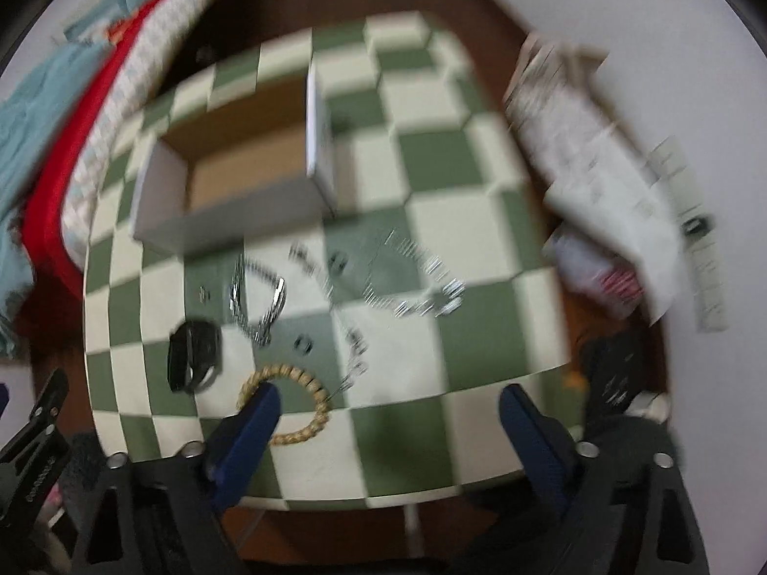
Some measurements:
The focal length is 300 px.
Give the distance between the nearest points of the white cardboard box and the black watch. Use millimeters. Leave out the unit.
63

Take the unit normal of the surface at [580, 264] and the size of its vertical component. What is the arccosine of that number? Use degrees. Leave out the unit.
60

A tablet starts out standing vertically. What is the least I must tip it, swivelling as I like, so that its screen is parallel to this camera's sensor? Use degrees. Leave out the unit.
79

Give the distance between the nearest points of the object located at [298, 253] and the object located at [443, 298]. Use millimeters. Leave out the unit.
18

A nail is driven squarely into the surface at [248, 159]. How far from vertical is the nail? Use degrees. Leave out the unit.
1

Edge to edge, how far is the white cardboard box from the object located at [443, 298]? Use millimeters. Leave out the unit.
43

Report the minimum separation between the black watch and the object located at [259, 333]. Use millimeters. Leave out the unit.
16

